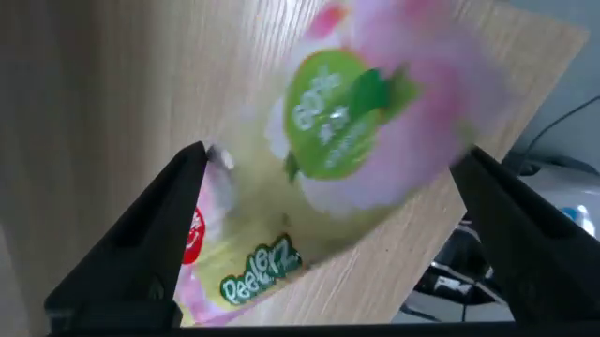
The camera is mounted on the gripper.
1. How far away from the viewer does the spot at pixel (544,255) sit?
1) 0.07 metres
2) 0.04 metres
1
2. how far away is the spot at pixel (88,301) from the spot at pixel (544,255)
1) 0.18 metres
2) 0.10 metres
2
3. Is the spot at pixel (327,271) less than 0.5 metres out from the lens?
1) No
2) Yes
2
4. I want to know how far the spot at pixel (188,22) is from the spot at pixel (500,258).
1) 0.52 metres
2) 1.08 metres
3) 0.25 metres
3
